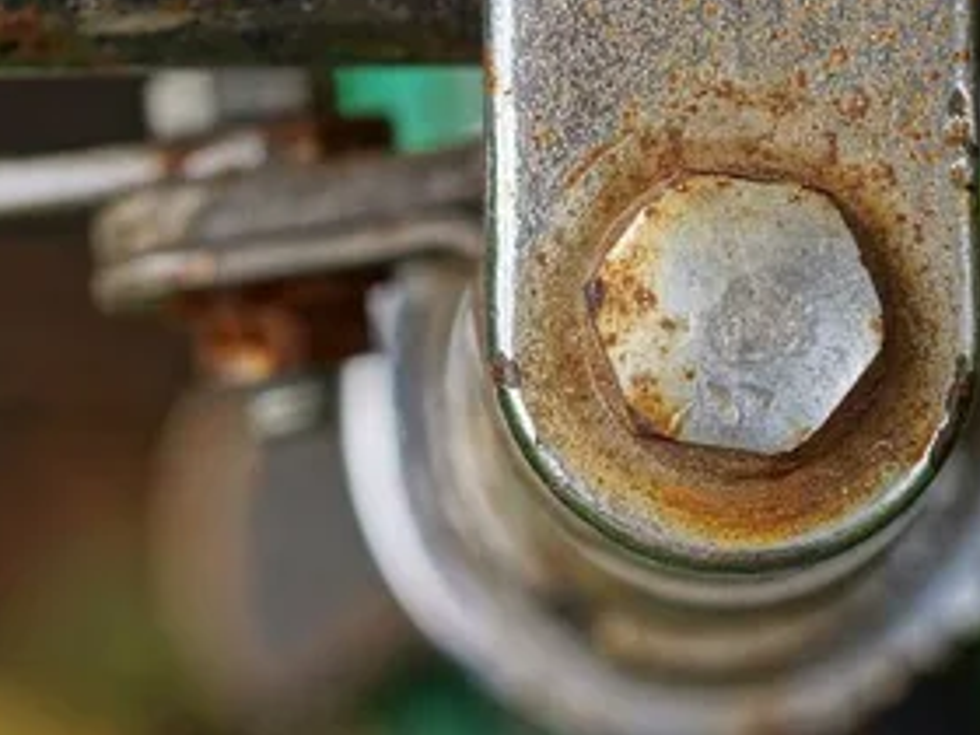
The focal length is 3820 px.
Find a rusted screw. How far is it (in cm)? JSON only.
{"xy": [736, 313], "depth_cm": 22.1}
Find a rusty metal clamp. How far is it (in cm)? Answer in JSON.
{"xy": [729, 57], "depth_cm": 22.5}
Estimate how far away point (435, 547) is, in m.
0.30
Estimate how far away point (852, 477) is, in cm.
22.3
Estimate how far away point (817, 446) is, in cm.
22.3
